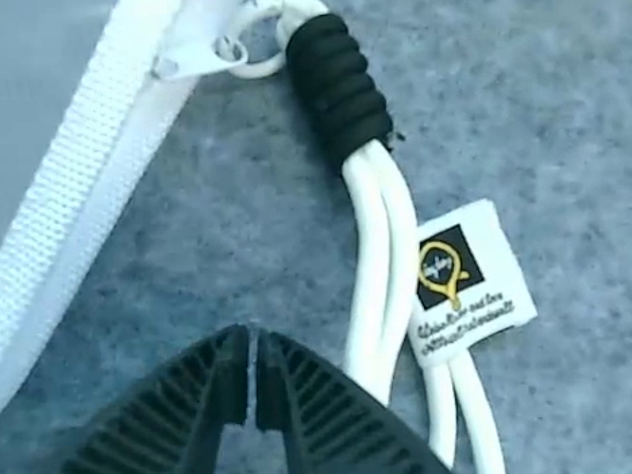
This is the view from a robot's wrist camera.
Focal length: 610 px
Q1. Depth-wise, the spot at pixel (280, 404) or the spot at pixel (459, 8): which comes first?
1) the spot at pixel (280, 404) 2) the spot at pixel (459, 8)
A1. 1)

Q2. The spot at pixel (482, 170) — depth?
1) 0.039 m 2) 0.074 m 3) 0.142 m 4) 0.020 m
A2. 3)

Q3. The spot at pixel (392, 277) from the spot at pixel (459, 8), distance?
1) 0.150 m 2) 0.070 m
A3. 2)

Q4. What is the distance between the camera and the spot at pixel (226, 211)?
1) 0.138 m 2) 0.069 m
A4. 1)

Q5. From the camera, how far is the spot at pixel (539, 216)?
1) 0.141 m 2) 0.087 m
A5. 1)

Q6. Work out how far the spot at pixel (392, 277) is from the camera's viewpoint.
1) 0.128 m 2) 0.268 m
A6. 1)

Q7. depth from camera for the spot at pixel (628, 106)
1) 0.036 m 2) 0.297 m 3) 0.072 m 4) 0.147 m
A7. 4)

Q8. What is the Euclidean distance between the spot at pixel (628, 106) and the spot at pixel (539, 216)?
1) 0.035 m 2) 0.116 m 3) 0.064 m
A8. 1)

